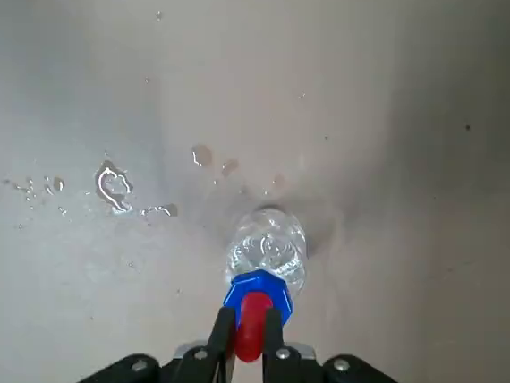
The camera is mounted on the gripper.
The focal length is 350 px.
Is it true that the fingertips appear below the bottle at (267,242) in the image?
yes
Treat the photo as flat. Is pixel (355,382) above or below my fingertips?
below
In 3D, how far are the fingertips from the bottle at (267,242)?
75 mm
